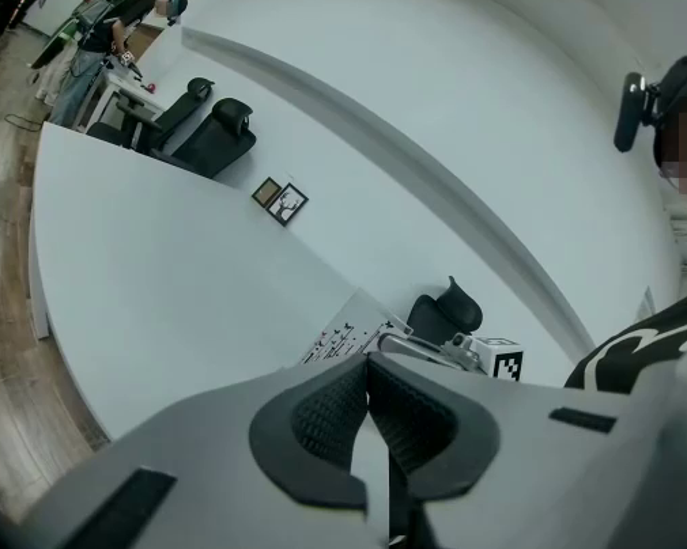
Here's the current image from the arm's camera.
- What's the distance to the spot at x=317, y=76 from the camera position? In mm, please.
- Around 787 mm.
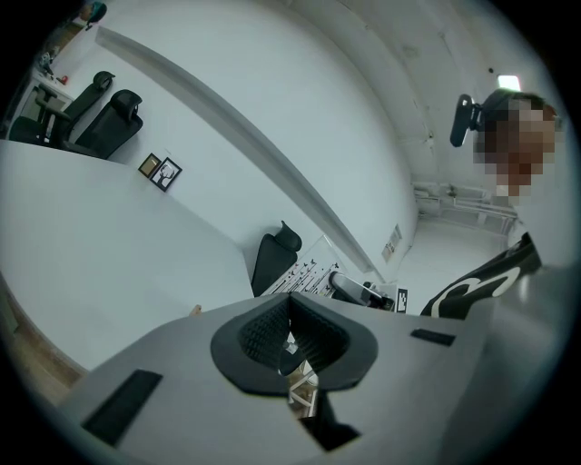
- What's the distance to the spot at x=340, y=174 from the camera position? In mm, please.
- Around 1072 mm.
